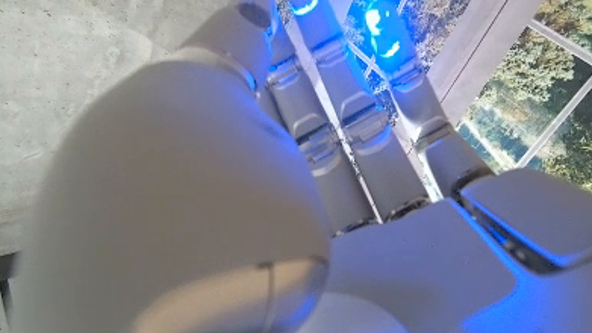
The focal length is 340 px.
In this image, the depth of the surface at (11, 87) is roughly 88.8 cm.
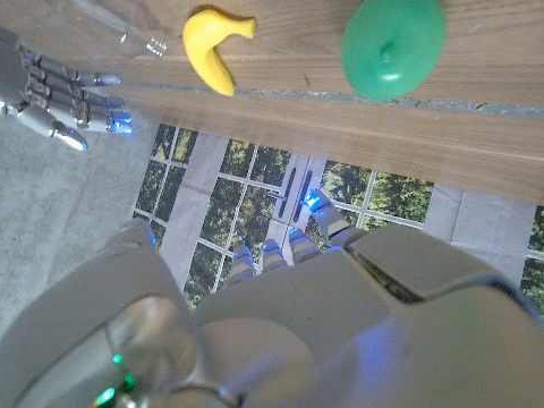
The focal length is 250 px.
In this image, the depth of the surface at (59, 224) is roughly 79.5 cm.
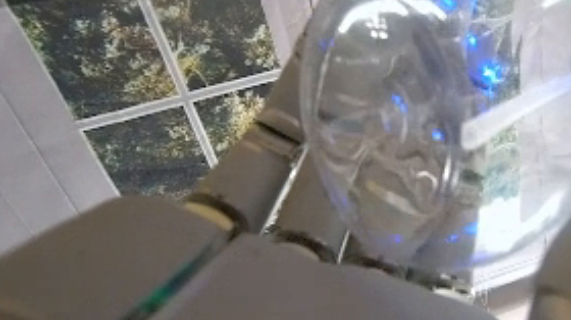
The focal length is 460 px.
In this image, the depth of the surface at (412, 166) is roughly 11.1 cm.
